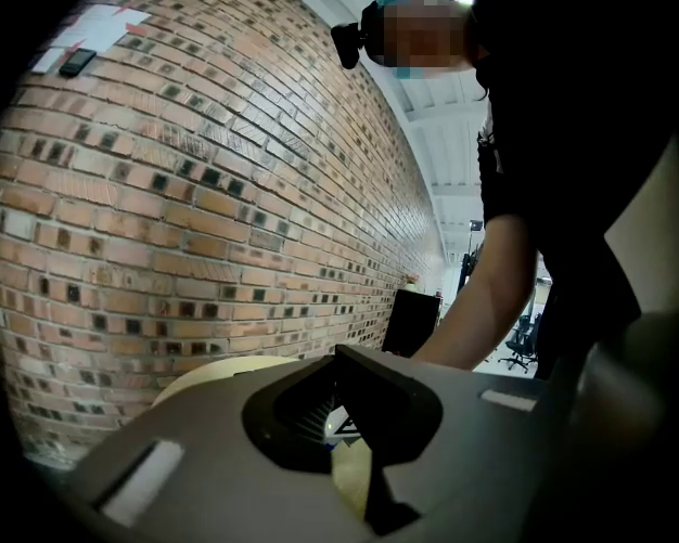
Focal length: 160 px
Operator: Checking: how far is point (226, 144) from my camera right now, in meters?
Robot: I'd say 0.335 m.
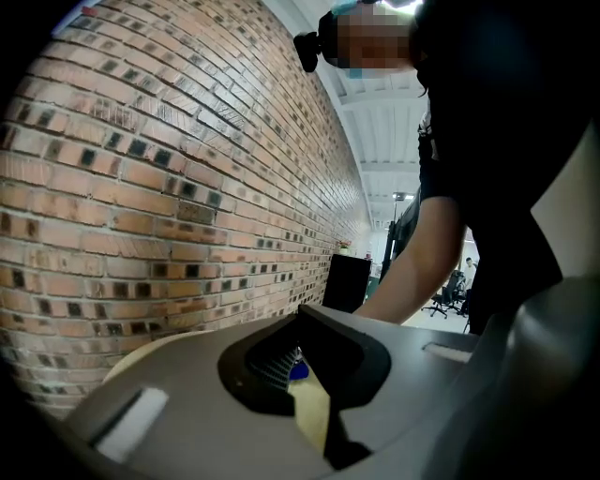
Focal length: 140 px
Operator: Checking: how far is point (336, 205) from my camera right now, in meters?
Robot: I'd say 1.474 m.
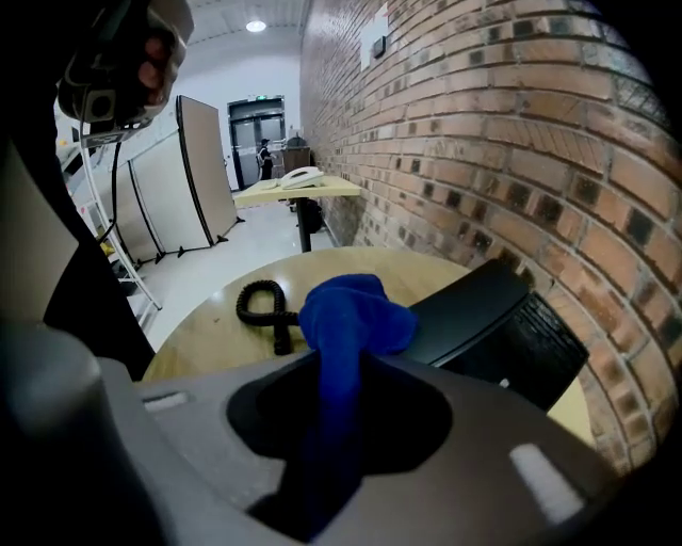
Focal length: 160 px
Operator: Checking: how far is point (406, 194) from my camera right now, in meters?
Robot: I'd say 0.514 m.
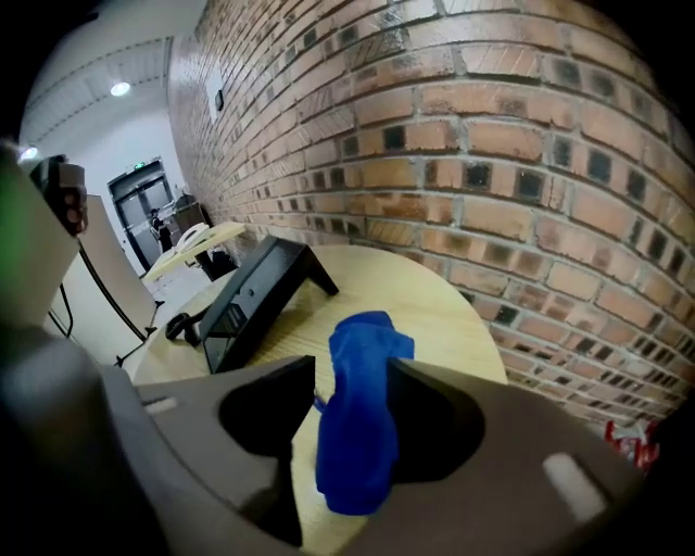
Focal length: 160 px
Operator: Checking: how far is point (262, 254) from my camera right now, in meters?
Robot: I'd say 0.226 m.
